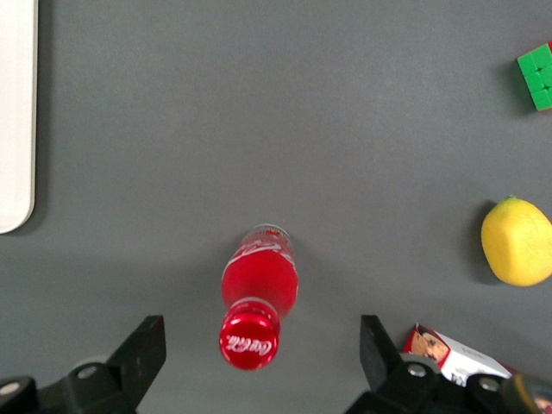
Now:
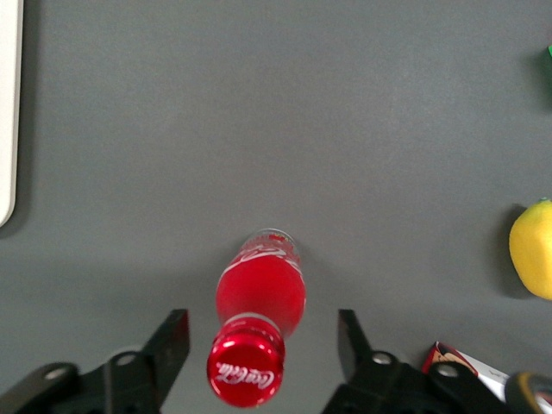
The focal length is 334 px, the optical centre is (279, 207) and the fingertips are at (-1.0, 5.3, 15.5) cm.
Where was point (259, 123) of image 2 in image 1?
[256, 129]
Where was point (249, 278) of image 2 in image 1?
[250, 269]
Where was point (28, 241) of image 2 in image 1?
[46, 238]
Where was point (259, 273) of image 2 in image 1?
[258, 265]
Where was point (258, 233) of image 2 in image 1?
[256, 228]
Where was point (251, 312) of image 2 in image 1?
[252, 296]
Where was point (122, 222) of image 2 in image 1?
[131, 219]
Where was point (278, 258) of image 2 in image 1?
[274, 252]
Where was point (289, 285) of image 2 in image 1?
[284, 275]
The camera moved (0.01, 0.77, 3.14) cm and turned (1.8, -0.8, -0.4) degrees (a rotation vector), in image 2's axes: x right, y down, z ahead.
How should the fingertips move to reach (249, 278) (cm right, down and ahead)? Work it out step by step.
In image 1: (250, 269)
Lens distortion: small
Corrected for the turn = (250, 269) rotated by (-1.8, 0.8, 0.4) degrees = (254, 280)
Shift in x = 254 - 249 = 5 px, too small to triangulate
Depth ≈ 17.4 cm
Right of the camera = (x - centre x) * depth / focal length = (249 - 279) * 17.4 / 334 = -1.6 cm
Down from the camera = (y - centre y) * depth / focal length = (278 - 207) * 17.4 / 334 = 3.7 cm
From the fingertips = (right, down, depth) - fingertips = (-1.6, 3.7, 17.4) - (-1.0, 5.3, 15.5) = (-0.6, -1.6, 1.9) cm
Would closing now pinch that exact spot? no
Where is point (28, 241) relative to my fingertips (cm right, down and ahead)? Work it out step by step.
In image 1: (46, 238)
Lens distortion: small
Corrected for the turn = (46, 238) rotated by (-1.8, 0.8, 0.4) degrees = (52, 247)
Shift in x = 52 - 28 = 24 px
Pixels from centre = 52 - 279 = -227 px
Depth = (focal length * move right - pixels from centre * move ahead) / shift = (334 * 0.01 - (-227) * 3.14) / 24 = (3.34 - (-712.78)) / 24 = 716.12 / 24 = 29.8 cm
Right of the camera ≈ -22.8 cm
Down from the camera ≈ 3.1 cm
From the fingertips = (right, down, depth) - fingertips = (-22.8, 3.1, 29.8) - (-1.0, 5.3, 15.5) = (-21.8, -2.2, 14.3) cm
Would closing now pinch that exact spot? no
